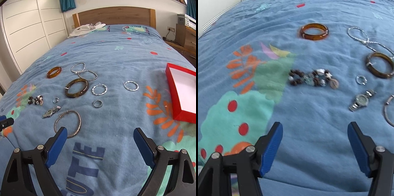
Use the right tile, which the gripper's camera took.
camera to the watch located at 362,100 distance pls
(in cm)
20.1 centimeters
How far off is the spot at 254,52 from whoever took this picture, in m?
0.285 meters
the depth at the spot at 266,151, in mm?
79 millimeters
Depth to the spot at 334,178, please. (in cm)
14.1 centimeters
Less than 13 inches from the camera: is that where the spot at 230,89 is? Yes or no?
Yes
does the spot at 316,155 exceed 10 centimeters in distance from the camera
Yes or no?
Yes
